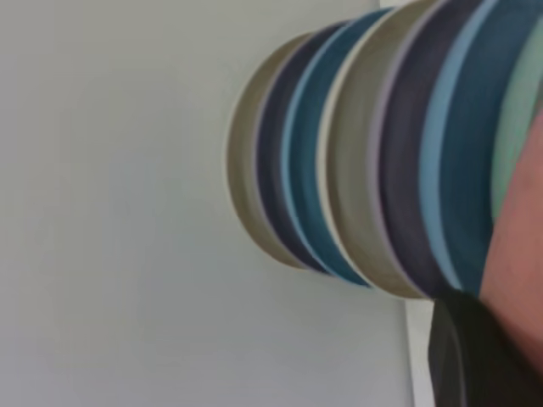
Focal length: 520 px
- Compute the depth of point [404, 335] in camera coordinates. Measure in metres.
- Roughly 0.555 metres.
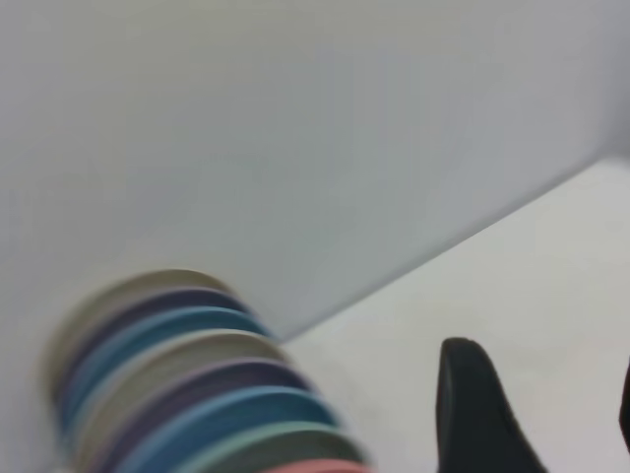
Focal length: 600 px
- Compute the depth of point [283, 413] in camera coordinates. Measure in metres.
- Roughly 0.416 metres.
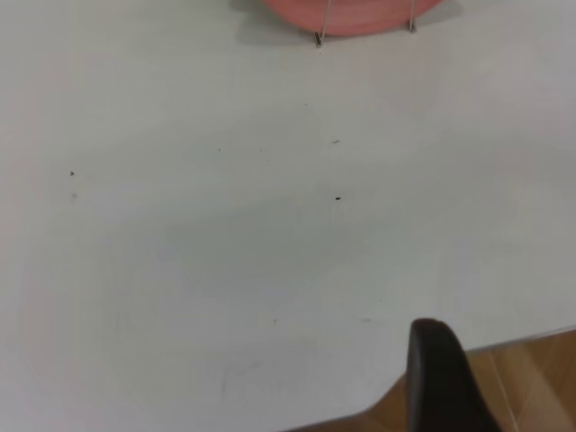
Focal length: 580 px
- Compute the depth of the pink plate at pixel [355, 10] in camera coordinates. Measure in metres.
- Roughly 0.517 metres.
